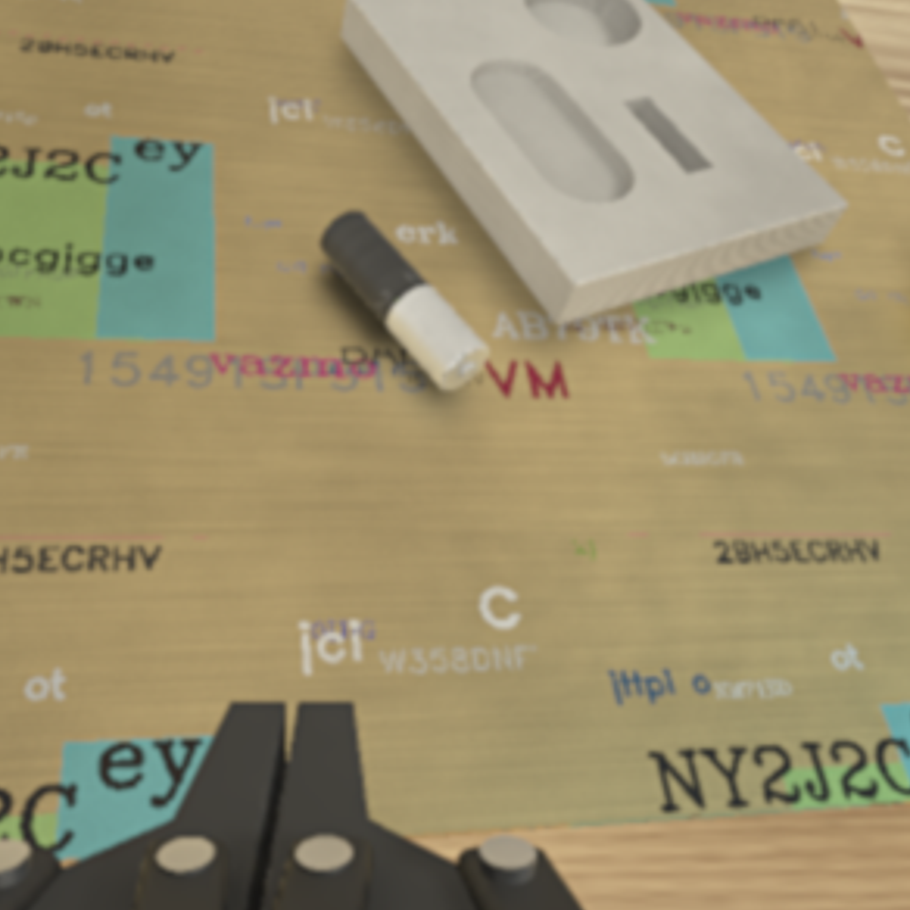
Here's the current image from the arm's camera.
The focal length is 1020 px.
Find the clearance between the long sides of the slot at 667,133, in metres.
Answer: 0.010
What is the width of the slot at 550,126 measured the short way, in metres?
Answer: 0.028
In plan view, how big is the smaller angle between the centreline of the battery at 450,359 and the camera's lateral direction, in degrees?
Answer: 51
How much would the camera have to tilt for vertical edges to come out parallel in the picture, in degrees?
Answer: 53
